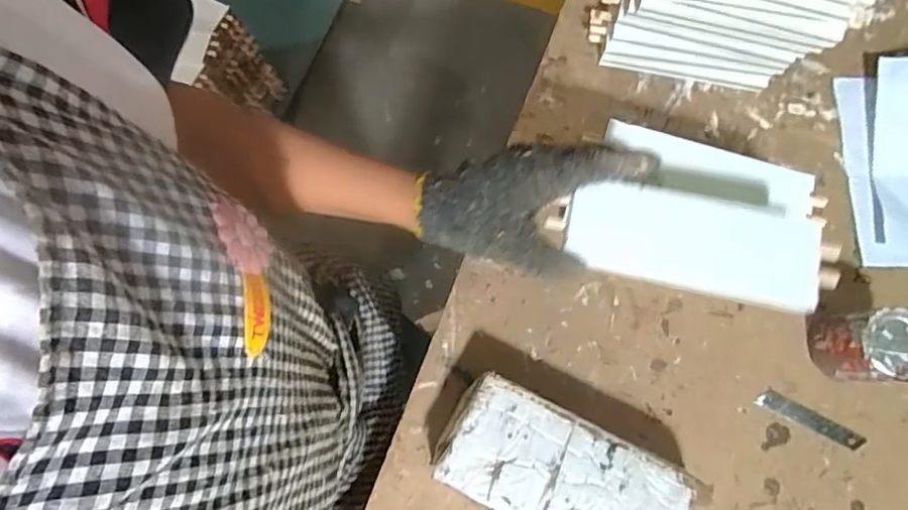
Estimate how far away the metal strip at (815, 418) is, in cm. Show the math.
Endpoints: (759, 394), (861, 446)
Actual size ≈ 10.7 cm
Size in the image = √((861 - 759)² + (446 - 394)²) = 114 px
Focal length ≈ 570 px
Distance = focal length × actual size / size in the image = 570 × 10.7 / 114 = 53.5 cm
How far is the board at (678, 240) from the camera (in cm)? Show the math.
Endpoints: (566, 217), (821, 268)
Actual size ≈ 18.8 cm
Size in the image = √((821 - 566)² + (268 - 217)²) = 260 px
Distance = focal length × actual size / size in the image = 570 × 18.8 / 260 = 41.2 cm
